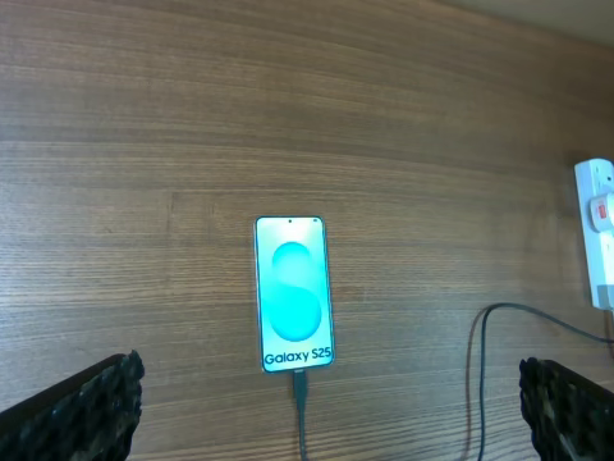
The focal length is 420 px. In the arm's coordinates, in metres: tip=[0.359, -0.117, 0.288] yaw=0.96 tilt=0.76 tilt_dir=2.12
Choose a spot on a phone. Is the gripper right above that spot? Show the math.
Phone: at (291, 236)
Spot straight below the gripper: (216, 338)
Offset right in the image ≈ 0.062 m
Offset up in the image ≈ 0.097 m
Image right, in the arm's axes = (cos(yaw), sin(yaw)) = (cos(0.96), sin(0.96)) = (0.574, 0.819)
Image up, in the arm's axes = (-sin(yaw), cos(yaw)) = (-0.819, 0.574)
Move = offset right * image right + offset up * image up = 0.062 * (0.574, 0.819) + 0.097 * (-0.819, 0.574) = (-0.044, 0.106) m
Goal = tip + move = (0.359, -0.117) + (-0.044, 0.106) = (0.315, -0.011) m
Distance to move = sqrt((-0.044)^2 + 0.106^2) = 0.115 m
Lined up (within 0.02 m)? 0.115 >= 0.02, so no
